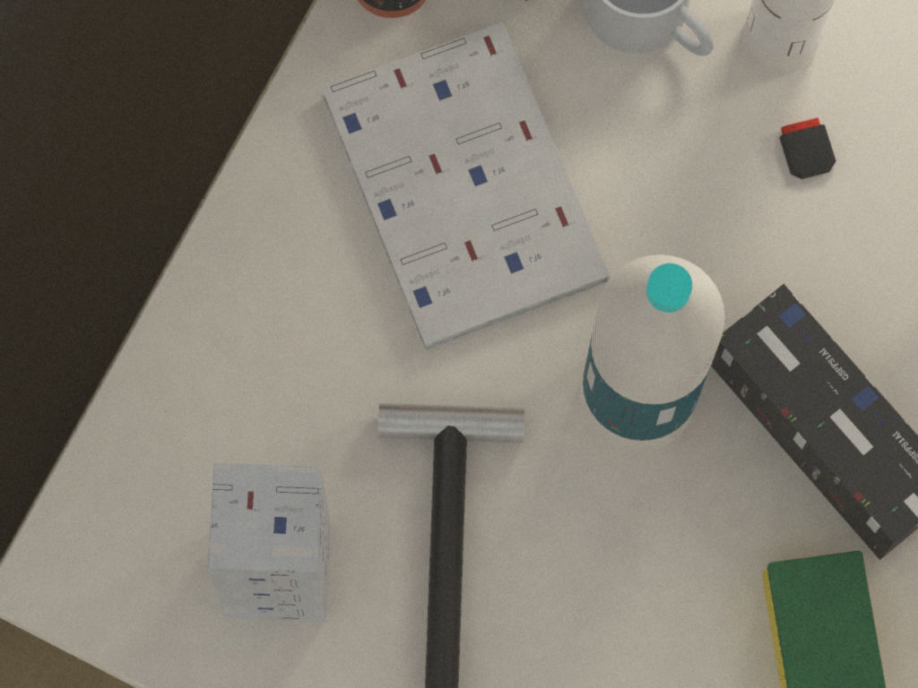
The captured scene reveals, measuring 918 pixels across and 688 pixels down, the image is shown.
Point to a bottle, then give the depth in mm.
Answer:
[650, 352], 2036 mm

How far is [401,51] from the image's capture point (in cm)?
235.8

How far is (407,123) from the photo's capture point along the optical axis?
2.326 metres

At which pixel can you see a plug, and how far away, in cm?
(807, 149), 233.0 cm

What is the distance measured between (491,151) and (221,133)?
0.697 m

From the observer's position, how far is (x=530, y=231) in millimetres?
2305

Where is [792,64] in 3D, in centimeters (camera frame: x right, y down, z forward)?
(26.0, -21.9, 233.7)

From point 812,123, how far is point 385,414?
40.9cm

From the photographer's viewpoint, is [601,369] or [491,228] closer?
[601,369]

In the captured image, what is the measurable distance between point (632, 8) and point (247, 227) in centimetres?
35.1

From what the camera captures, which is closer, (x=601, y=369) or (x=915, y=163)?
(x=601, y=369)

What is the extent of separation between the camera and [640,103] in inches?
92.51

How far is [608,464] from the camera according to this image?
2275 mm

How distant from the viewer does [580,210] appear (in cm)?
230.9

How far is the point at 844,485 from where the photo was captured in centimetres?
220.3

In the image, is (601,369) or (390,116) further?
(390,116)

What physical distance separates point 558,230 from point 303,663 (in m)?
0.385

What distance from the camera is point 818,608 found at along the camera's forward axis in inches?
86.93

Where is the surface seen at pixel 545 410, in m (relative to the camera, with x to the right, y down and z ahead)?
(0.066, 0.051, 2.285)
